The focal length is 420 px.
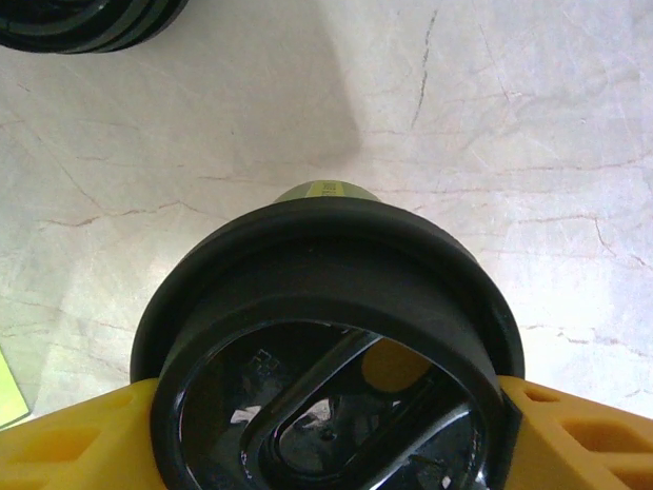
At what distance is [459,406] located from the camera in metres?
0.075

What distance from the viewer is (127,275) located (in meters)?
0.210

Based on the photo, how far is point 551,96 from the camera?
0.588 ft

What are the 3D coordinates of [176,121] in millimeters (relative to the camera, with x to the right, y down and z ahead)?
(-65, -53, 178)

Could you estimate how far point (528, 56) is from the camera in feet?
0.564

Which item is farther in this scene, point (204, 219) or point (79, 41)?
point (204, 219)

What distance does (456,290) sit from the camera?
0.088 m

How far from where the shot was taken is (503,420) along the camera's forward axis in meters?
0.078

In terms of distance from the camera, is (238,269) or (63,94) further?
(63,94)

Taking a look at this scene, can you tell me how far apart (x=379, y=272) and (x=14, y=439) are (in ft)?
0.218

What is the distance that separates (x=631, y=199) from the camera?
20.1cm

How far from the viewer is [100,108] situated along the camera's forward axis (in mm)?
175

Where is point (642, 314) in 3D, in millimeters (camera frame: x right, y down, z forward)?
(177, 39, 231)

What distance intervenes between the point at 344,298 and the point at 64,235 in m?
0.186

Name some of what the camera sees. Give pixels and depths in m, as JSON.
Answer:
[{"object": "coffee", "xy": [328, 298], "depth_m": 0.067}]

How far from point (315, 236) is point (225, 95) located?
0.118 meters

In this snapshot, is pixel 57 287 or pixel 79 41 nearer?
pixel 79 41

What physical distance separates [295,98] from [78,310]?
159 mm
